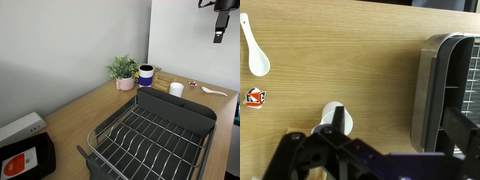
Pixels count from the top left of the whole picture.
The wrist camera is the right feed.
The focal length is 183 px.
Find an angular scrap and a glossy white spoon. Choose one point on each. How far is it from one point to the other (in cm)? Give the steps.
Angular scrap: pixel (255, 98), depth ≈ 41.4 cm
Glossy white spoon: pixel (259, 61), depth ≈ 42.0 cm
Gap in the image plane ≈ 8.5 cm
Depth gap = 42.0 − 41.4 = 0.6 cm
Total distance = √(gap in the image plane² + depth gap²) = √(8.5² + 0.6²) = 8.5 cm
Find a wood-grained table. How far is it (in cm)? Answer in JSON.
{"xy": [351, 63], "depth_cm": 46.9}
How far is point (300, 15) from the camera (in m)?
0.421
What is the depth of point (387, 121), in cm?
53.0
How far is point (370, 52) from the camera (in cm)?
47.3
